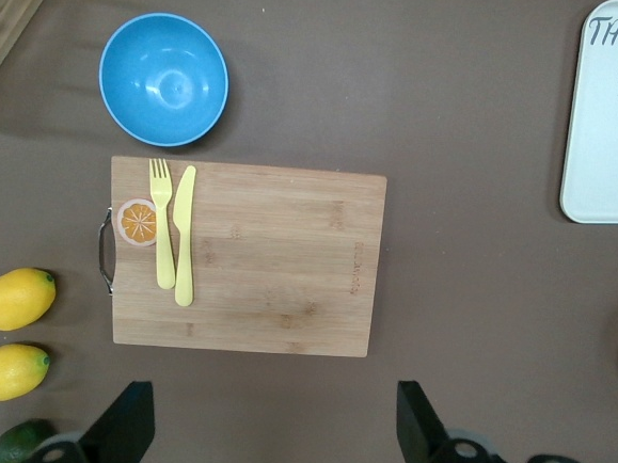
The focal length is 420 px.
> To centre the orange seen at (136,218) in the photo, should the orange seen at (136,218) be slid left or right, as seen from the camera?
Right.
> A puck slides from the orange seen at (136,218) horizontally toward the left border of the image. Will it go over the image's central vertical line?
No.
